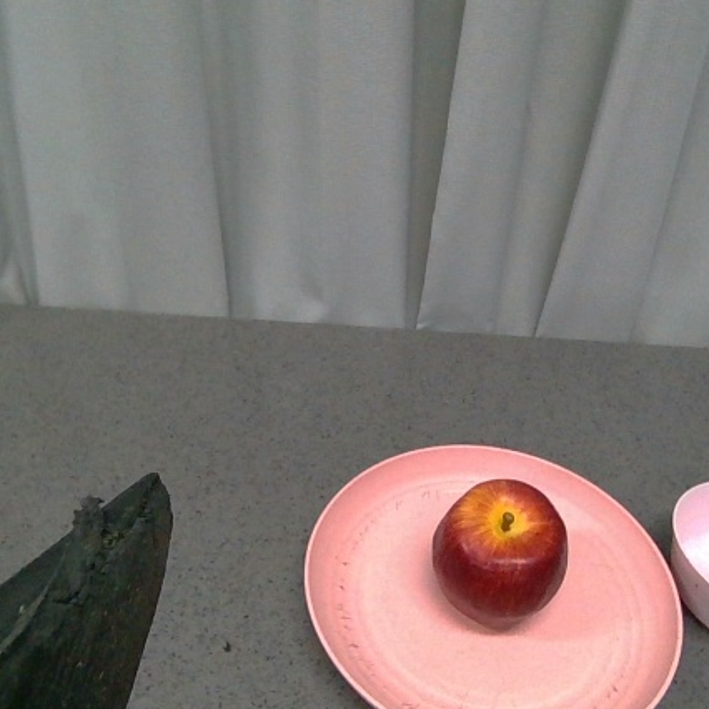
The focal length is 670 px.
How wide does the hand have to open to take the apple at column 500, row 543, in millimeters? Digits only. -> 82
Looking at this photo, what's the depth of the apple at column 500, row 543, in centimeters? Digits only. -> 37.1
